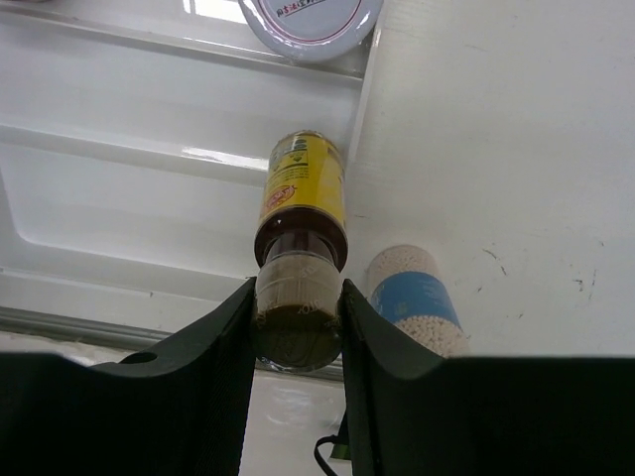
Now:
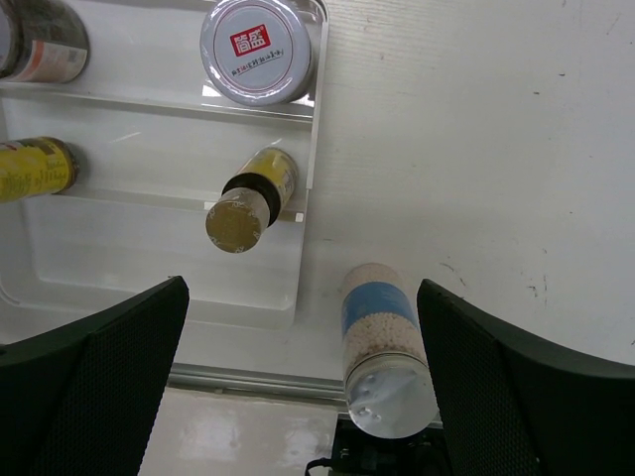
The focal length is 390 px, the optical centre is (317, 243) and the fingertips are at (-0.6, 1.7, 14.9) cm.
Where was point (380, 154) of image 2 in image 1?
[435, 122]
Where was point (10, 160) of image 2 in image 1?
out of view
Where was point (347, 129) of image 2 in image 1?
[401, 89]
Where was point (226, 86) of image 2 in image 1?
[268, 31]
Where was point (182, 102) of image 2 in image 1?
[197, 41]
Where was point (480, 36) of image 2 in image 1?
out of view
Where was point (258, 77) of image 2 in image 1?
[310, 23]
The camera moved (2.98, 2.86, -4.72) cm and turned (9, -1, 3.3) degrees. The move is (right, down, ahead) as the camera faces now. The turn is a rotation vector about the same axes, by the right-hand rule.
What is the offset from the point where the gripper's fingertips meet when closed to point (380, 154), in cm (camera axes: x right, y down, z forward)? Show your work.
Same point in image 1: (435, 122)
Lens distortion: small
With the camera's turn undone = (435, 122) rotated by (-9, 1, -3.3) degrees = (433, 180)
Parallax in x = 433 − 380 = 53 px
Pixels from centre = 433 − 317 = 116 px
Depth = (focal length × move right − pixels from centre × move ahead) ÷ parallax = (390 × 2.98 − 116 × (-4.72)) ÷ 53 = (1162.2 − (-547.52)) ÷ 53 = 1709.72 ÷ 53 = 32.3 cm
Right of the camera = (x − centre x) × depth ÷ focal length = (380 − 317) × 32.3 ÷ 390 = 5.2 cm
Down from the camera = (y − centre y) × depth ÷ focal length = (154 − 243) × 32.3 ÷ 390 = -7.4 cm
From the fingertips = (right, down, depth) − fingertips = (5.2, -7.4, 32.3) − (-0.6, 1.7, 14.9) = (5.8, -9.1, 17.4) cm
Would the fingertips close on that exact spot? no
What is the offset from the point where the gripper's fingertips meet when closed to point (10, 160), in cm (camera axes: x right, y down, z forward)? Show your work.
Same point in image 1: out of view, so can't triangulate
Depth ≈ 25.4 cm
Right of the camera ≈ -20.3 cm
Down from the camera ≈ -5.5 cm
From the fingertips = (right, down, depth) − fingertips = (-20.3, -5.5, 25.4) − (-0.6, 1.7, 14.9) = (-19.7, -7.2, 10.5) cm
Would the fingertips close on that exact spot? no
